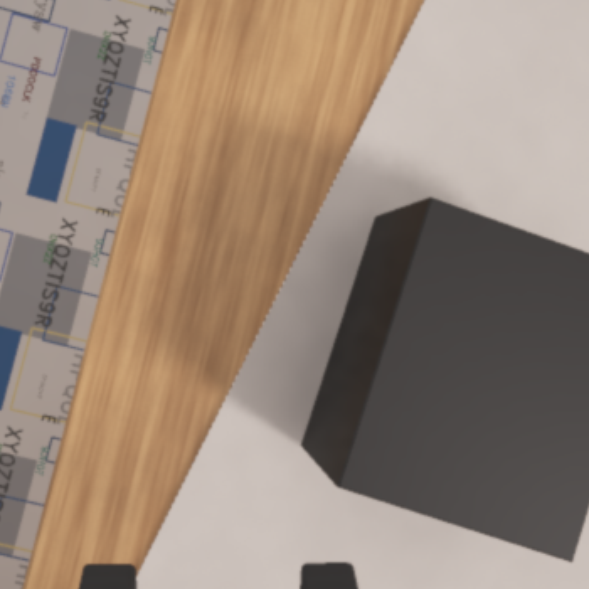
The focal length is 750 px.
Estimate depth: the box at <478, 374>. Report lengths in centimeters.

29.8 cm

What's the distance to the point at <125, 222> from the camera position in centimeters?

35.4 cm

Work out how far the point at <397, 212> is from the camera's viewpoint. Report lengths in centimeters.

33.3 cm

